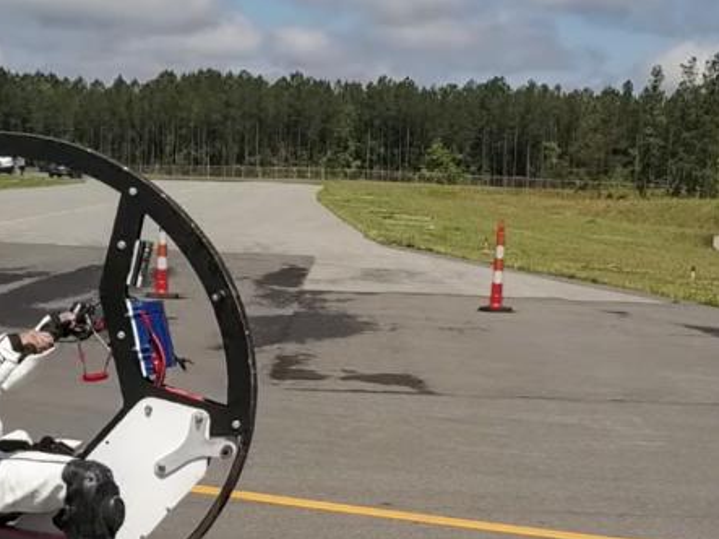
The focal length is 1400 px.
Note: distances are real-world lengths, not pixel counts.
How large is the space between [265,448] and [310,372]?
3.60 m

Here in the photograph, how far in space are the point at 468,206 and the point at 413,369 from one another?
56.6 m

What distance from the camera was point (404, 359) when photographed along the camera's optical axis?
13574 millimetres

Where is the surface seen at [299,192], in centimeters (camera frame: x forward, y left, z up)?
(7444, 320, 405)

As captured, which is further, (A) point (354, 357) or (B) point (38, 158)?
(A) point (354, 357)

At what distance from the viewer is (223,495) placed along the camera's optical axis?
514 cm

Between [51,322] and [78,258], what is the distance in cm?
1994

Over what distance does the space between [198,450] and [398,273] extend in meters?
18.6

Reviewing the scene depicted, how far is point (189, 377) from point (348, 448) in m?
3.12

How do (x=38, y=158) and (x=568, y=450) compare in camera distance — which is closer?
(x=38, y=158)

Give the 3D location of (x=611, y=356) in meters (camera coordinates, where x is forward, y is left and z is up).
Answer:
(14.31, -2.50, -0.88)

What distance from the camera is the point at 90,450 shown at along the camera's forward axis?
5196 mm

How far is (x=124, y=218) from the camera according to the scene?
5.10m

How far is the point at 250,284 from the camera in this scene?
2133cm

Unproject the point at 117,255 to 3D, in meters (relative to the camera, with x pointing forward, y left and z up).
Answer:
(5.03, 0.87, 0.05)

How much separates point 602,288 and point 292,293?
492 cm

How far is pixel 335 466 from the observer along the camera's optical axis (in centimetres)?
850

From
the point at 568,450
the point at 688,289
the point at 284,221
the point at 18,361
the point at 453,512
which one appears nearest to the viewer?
the point at 18,361

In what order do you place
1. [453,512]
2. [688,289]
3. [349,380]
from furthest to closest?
[688,289], [349,380], [453,512]

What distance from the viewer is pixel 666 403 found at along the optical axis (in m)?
11.6

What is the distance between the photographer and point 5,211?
37.7 metres

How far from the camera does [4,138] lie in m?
4.70

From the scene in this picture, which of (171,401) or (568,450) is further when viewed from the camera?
(568,450)
